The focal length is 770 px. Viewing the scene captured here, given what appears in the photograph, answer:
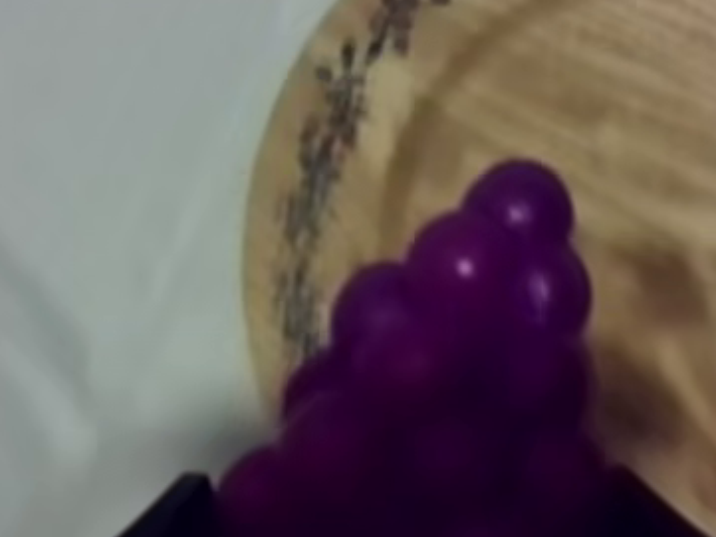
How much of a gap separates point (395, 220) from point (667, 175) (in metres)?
0.104

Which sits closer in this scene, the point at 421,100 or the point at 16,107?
the point at 421,100

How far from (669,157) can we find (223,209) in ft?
0.590

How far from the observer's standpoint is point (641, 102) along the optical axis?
0.874 feet

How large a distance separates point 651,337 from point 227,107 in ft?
0.642

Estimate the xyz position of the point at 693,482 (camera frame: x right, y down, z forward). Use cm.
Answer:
(12.3, 7.8, 25.5)

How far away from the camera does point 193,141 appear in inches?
12.79

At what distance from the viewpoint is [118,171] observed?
336 mm

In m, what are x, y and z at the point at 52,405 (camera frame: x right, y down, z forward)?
(-0.147, 0.065, 0.345)

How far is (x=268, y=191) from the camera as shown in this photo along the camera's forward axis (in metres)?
0.310

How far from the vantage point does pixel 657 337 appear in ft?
0.860

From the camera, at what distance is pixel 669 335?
0.261 m

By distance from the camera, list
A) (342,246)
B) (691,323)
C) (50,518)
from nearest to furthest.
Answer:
(691,323) → (342,246) → (50,518)

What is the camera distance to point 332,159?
0.302 metres

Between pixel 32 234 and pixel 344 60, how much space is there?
6.84 inches

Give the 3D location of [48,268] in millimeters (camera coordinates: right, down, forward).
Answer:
(-148, -1, 347)

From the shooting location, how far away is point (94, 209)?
0.340 m

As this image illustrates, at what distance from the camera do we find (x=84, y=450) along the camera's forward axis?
339mm

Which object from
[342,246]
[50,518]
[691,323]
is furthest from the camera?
[50,518]

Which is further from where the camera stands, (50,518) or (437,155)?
(50,518)

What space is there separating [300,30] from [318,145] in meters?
0.053

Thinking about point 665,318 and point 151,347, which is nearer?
point 665,318

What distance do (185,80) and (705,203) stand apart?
0.222 meters
